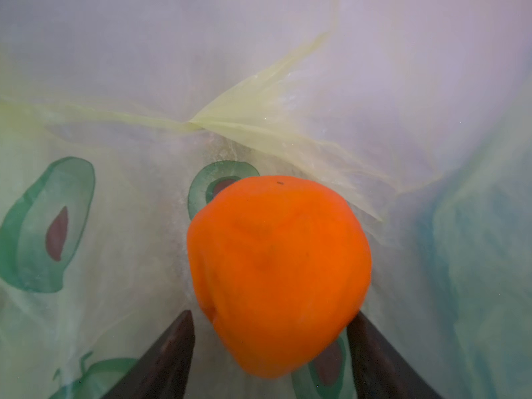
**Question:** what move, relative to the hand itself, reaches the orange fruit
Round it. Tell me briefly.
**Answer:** Head 0.00 meters right, 0.03 meters up and 0.01 meters back.

